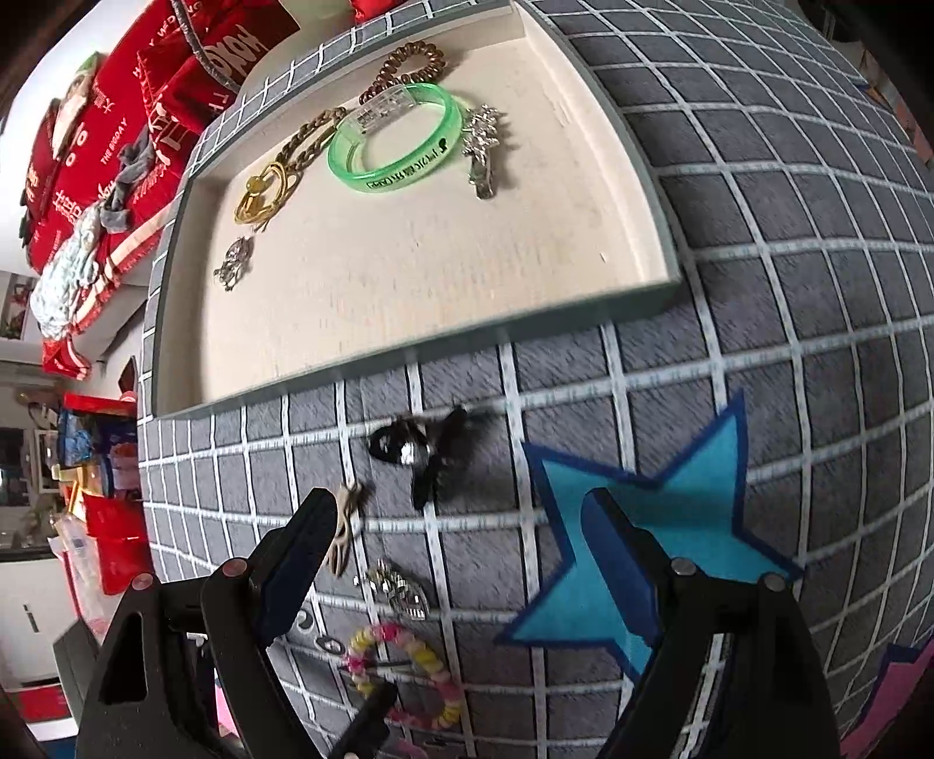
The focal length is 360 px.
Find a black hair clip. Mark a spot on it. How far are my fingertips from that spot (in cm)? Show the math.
Where the fingertips would meet: at (460, 498), depth ≈ 12.9 cm
Black hair clip: at (416, 444), depth ≈ 13.2 cm
Ahead = object depth − fingertip depth = 13.2 − 12.9 = 0.3 cm
Right of the fingertips ≈ -1.6 cm
Down from the fingertips ≈ -2.0 cm
Distance = √(ahead² + right² + down²) = √(0.3² + (-1.6)² + (-2.0)²) = 2.6 cm
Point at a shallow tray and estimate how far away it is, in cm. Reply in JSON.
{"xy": [355, 283], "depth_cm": 15.9}
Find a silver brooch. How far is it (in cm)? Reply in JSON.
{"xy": [238, 254], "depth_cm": 19.0}
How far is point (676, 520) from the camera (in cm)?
10.9
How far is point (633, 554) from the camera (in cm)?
7.4
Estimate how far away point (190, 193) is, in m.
0.207
